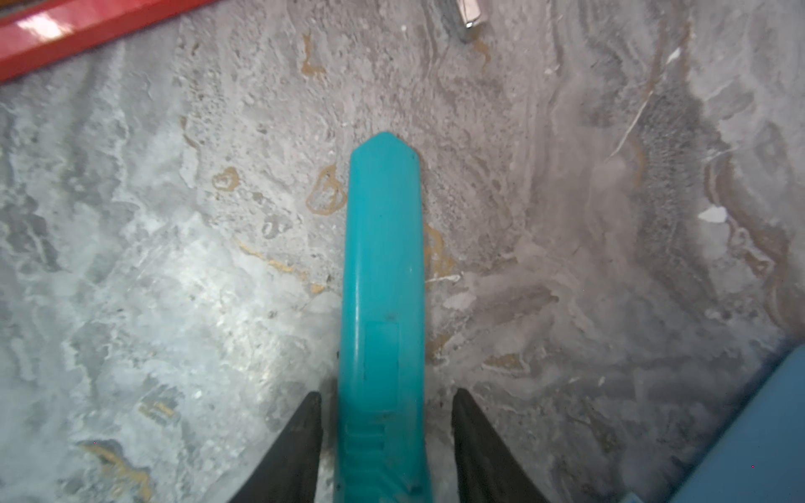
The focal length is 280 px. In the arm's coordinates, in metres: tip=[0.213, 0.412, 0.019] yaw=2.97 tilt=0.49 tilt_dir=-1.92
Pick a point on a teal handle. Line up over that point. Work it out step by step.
Teal handle: at (381, 470)
Going straight down, the gripper lands at: (379, 407)
Error right in the picture ≈ 0.000 m
Error up in the picture ≈ -0.010 m
Picture right, in the arm's axes = (cos(yaw), sin(yaw)) = (cos(2.97), sin(2.97)) = (-0.985, 0.171)
Picture up, in the arm's axes = (-sin(yaw), cos(yaw)) = (-0.171, -0.985)
Move = error right * picture right + error up * picture up = 0.000 * (-0.985, 0.171) + (-0.010) * (-0.171, -0.985) = (0.002, 0.010) m
Goal = tip + move = (0.213, 0.412) + (0.002, 0.010) = (0.215, 0.422) m
Distance to move = sqrt(0.002^2 + 0.010^2) = 0.010 m
Already lined up (within 0.02 m)? 0.010 < 0.02, so yes
